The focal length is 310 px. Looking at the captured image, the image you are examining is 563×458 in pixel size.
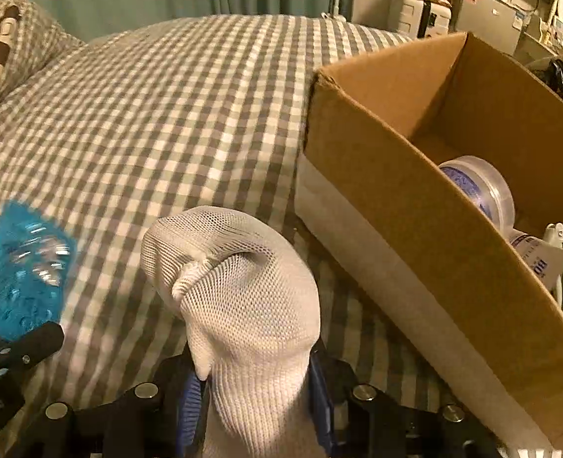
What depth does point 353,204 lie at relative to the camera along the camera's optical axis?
0.407ft

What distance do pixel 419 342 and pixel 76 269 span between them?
0.722ft

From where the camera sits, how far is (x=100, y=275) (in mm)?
179

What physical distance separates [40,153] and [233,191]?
0.219 meters

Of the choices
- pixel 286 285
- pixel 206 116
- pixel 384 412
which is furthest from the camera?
pixel 206 116

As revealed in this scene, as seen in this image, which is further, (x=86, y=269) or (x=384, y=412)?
(x=86, y=269)

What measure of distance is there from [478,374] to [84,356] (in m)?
0.219

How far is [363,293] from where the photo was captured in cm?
17.1

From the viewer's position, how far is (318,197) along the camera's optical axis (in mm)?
144

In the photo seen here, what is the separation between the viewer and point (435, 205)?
0.294 ft

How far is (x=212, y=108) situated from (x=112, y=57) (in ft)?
0.794

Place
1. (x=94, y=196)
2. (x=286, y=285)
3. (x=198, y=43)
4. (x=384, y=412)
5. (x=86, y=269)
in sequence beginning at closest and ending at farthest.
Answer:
(x=384, y=412)
(x=286, y=285)
(x=86, y=269)
(x=94, y=196)
(x=198, y=43)

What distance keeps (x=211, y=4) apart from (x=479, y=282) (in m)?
2.195

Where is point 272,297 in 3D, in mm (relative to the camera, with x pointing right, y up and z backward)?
(-2, -19, -84)

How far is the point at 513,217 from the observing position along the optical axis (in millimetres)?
141

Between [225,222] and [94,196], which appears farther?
[94,196]

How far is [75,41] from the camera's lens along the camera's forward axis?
494 mm

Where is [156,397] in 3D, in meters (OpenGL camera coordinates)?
(-0.032, -0.043, -0.065)

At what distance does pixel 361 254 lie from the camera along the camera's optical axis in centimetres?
13.9

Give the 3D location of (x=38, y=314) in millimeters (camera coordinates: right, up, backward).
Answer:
(-149, -50, -139)

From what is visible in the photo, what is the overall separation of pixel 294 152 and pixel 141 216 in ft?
0.403

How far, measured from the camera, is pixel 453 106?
218mm

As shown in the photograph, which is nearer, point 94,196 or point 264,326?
point 264,326
